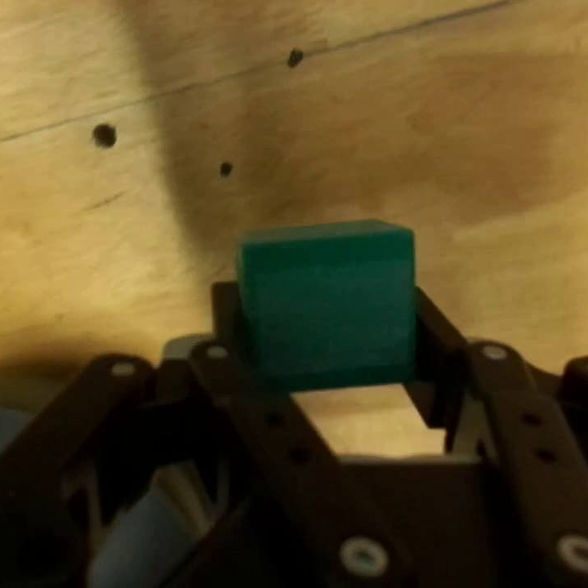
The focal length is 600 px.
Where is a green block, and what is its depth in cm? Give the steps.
Pixel: (330, 297)
Opposite edges: (243, 313), (416, 299)
Apparent size = √((416 − 243)² + (313 − 299)²) = 174 px
Physical size ≈ 4.2 cm
Depth = focal length × physical size / apparent size = 600 × 4.2 / 174 = 14.5 cm
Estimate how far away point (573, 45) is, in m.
0.212
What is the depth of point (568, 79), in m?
0.215
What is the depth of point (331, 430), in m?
0.274
